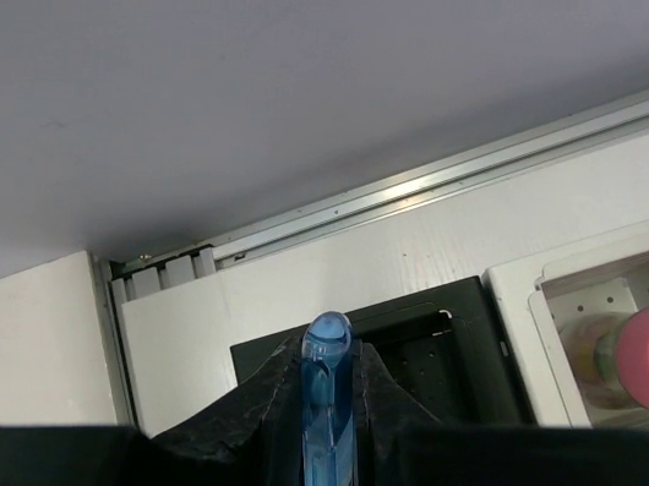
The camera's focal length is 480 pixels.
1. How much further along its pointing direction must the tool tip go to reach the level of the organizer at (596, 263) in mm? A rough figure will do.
44 mm.
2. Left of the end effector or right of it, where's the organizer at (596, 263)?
Right.
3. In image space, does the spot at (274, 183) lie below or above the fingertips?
Above.
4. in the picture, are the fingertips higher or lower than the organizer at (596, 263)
Lower.
